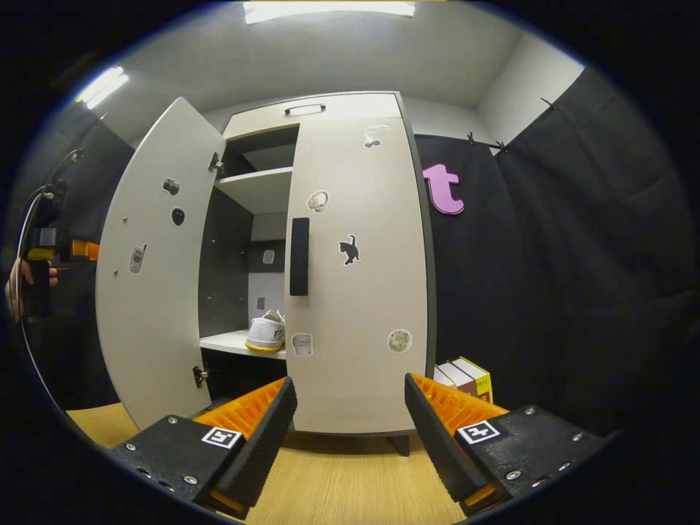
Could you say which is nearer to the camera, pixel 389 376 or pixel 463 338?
pixel 389 376

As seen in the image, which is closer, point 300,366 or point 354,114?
point 300,366

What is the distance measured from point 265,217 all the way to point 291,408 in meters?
0.744

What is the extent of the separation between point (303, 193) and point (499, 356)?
3.164 ft

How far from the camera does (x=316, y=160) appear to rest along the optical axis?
0.458m

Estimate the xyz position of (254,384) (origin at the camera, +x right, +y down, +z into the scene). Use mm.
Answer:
(-286, 416, 572)

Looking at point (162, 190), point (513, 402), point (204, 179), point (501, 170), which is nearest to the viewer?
point (162, 190)

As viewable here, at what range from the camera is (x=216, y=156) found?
479 millimetres

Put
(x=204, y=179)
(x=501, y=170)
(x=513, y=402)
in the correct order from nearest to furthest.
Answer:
(x=204, y=179)
(x=513, y=402)
(x=501, y=170)

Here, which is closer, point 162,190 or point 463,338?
point 162,190

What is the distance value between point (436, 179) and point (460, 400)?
103.2 centimetres

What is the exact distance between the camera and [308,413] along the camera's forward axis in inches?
14.22

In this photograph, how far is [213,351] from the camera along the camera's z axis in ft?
1.632

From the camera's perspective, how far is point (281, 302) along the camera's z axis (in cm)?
71.3

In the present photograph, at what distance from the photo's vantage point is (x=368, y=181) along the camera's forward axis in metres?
0.438

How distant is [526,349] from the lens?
0.724 m

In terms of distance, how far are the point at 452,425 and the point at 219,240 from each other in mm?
649

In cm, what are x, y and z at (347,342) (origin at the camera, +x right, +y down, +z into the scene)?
(-0.4, 15.7, 38.4)

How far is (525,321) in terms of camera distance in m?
0.760

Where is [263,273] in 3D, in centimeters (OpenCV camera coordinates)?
(-28.5, 3.9, 73.2)

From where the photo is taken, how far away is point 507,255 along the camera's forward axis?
0.838 meters

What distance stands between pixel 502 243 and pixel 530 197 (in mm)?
310

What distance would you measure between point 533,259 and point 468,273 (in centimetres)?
34.5
